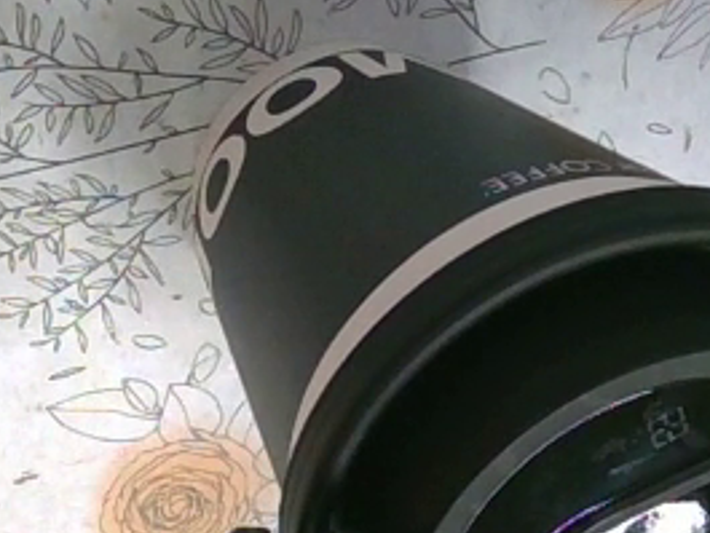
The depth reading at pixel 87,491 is 0.26 meters.
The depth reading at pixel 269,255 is 0.18 meters.
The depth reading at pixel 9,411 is 0.25 meters.
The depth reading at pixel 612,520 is 0.14 meters.
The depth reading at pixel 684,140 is 0.28 meters.
